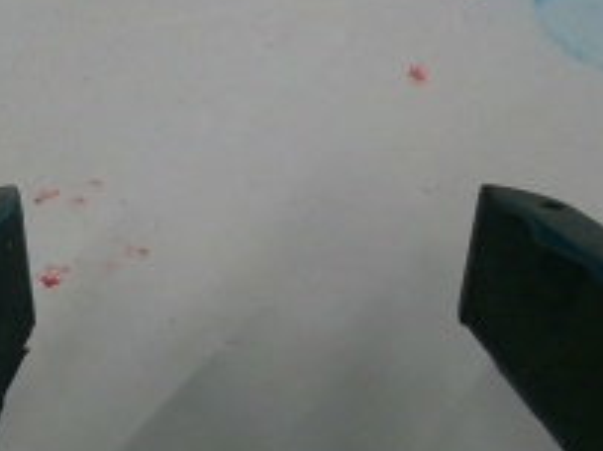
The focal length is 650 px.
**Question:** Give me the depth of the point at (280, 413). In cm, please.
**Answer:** 11.6 cm, roughly.

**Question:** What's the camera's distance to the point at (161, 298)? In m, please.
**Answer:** 0.129 m or so.

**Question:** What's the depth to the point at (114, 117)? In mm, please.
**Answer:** 153 mm from the camera.

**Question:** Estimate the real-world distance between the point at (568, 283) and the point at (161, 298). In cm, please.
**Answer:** Approximately 7.6 cm.

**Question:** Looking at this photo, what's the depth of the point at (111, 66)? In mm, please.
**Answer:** I'd estimate 161 mm.

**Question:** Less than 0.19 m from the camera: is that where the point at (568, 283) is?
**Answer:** Yes.

